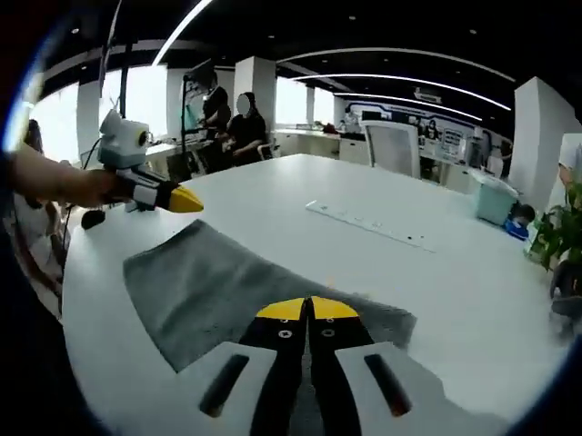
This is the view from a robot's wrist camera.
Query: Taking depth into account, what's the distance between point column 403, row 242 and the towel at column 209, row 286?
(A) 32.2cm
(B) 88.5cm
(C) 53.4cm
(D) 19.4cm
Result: (A) 32.2cm
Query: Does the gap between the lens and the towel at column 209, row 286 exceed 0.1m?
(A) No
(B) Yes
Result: (B) Yes
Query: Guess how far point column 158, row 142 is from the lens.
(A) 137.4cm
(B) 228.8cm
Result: (B) 228.8cm
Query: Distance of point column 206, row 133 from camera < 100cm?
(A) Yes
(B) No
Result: (B) No
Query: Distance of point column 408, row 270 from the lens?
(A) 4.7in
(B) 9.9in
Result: (B) 9.9in
